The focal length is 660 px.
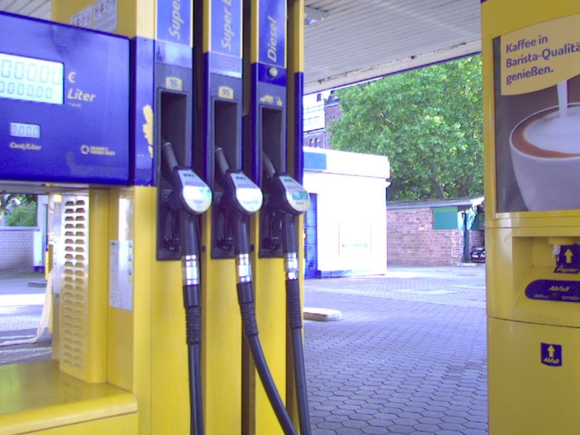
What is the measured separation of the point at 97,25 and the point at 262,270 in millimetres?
9449

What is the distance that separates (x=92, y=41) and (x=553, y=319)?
12.4 m

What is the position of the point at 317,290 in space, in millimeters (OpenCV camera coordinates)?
(742, 1961, 18434)

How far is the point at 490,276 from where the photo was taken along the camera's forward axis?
389 cm

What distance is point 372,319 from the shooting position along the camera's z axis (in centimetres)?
1128

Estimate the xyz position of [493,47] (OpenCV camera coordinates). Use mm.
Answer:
(1174, -947, 3854)

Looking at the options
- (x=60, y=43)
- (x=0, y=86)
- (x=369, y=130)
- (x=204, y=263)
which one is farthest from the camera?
(x=369, y=130)

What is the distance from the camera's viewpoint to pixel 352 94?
137 ft

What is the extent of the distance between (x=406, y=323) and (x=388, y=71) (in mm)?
4995

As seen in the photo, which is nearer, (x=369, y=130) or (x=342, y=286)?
(x=342, y=286)

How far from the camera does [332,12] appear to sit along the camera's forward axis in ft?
5.95

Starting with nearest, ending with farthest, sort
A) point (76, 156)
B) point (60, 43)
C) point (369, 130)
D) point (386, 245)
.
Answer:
1. point (76, 156)
2. point (60, 43)
3. point (386, 245)
4. point (369, 130)

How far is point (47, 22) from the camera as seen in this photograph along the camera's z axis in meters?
1.28

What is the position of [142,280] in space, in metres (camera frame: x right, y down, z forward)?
(-4.66, 1.93, 20.48)

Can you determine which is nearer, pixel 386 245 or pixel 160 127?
pixel 160 127

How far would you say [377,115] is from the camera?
42.6 m

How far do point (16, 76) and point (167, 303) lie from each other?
12.9 m

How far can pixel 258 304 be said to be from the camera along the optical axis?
1063cm

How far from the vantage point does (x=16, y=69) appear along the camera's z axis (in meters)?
1.23

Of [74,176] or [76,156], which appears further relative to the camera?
[74,176]

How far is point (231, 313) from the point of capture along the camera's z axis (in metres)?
10.5

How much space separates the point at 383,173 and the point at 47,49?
24.6 metres

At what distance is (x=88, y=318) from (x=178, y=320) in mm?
1802
